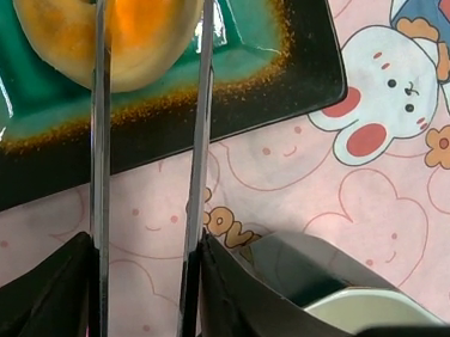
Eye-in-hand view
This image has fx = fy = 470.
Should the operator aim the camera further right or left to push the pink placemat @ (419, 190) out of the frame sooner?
left
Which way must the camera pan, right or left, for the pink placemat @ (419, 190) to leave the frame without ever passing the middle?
left
